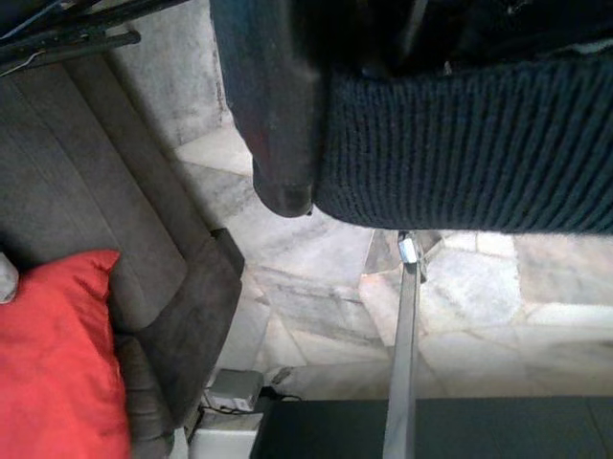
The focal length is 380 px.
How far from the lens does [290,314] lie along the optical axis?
1.172 m

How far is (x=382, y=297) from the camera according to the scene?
1.040 m

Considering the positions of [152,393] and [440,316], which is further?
[440,316]

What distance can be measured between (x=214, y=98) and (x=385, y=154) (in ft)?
2.766

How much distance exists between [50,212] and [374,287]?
0.741 meters

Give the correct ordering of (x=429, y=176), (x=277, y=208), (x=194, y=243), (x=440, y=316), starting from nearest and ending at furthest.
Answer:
1. (x=429, y=176)
2. (x=277, y=208)
3. (x=194, y=243)
4. (x=440, y=316)

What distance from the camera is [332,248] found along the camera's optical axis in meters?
0.984

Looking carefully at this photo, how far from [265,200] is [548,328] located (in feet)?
3.621

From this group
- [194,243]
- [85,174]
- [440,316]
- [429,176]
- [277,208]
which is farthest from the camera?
[440,316]

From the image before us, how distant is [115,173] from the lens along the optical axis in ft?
2.335

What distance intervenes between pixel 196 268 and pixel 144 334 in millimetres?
192

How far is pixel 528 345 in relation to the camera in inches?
40.11

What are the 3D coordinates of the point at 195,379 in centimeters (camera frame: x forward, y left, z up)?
(81.8, 23.3, -30.4)

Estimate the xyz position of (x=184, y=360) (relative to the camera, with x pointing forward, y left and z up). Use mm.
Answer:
(800, 251, -257)

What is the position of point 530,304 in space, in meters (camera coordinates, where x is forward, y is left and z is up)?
(0.937, -0.552, -0.167)

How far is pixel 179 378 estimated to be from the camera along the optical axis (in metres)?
0.781

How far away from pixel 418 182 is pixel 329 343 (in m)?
1.197

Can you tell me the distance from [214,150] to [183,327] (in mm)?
407

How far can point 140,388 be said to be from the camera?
0.668 m

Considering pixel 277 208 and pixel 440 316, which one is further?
pixel 440 316

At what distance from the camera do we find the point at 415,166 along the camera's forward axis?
0.208ft

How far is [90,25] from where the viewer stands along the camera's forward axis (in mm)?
462
